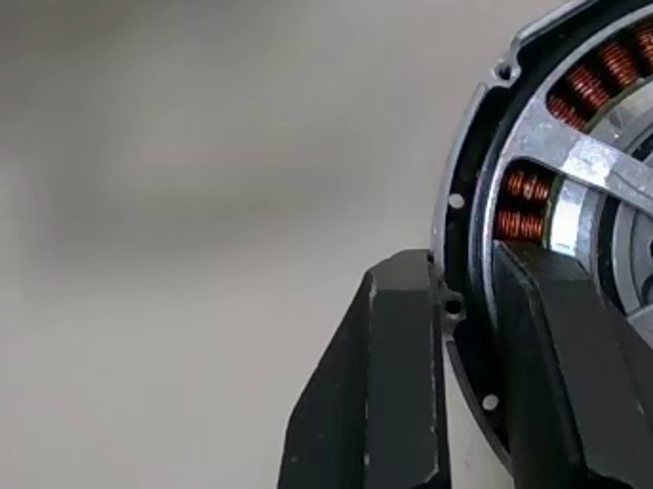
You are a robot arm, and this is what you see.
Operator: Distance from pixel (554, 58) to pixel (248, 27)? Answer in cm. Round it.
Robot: 7 cm
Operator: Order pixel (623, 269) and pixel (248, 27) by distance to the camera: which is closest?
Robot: pixel (623, 269)
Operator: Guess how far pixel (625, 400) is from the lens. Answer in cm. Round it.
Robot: 7 cm
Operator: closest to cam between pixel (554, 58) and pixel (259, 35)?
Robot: pixel (554, 58)
